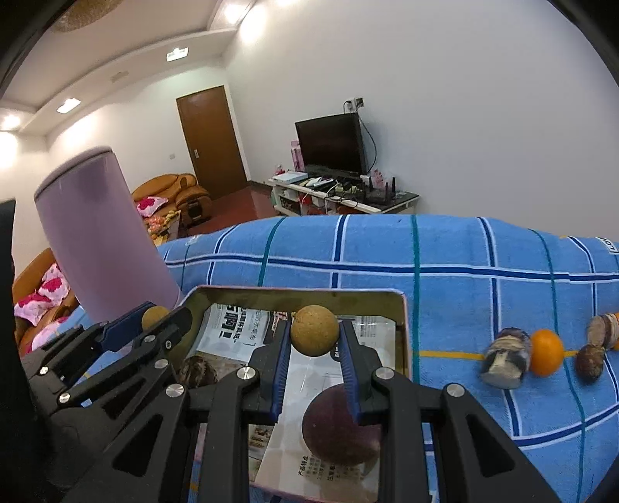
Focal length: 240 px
Input: Judging by the image, how wide do you think the small tan round fruit at (314, 331) is? In cm, please. Leave out the unit.
Output: 2.3
Input: Check which of the small tan round fruit at (314, 331) and the blue checked cloth at (471, 278) is farther from the camera.
Output: blue checked cloth
Input: How far off is the purple round fruit at (332, 435) from whoever took this picture? In cm, please. Leave out the unit.
Output: 9.6
